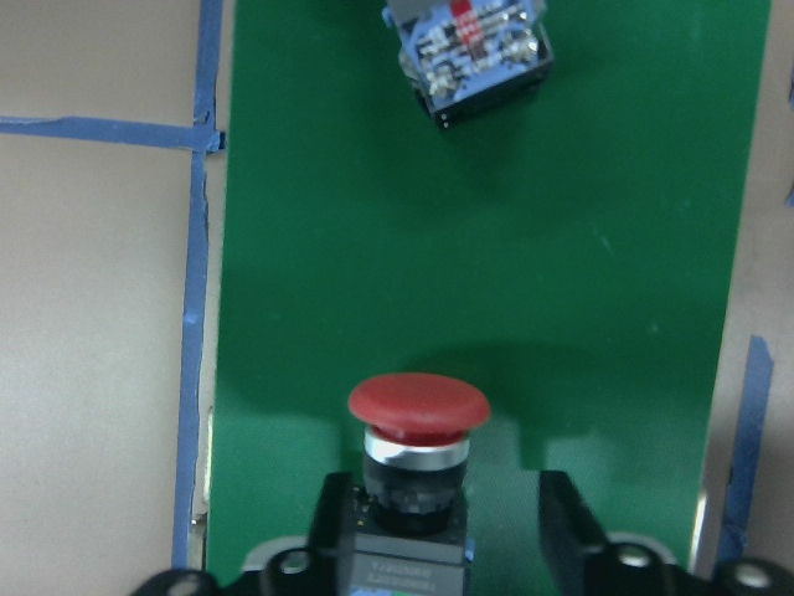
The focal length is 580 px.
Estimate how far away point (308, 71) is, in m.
0.175
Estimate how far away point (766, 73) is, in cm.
22.2
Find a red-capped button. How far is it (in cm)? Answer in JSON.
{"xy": [414, 409], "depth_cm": 14.6}
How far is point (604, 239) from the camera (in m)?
0.166
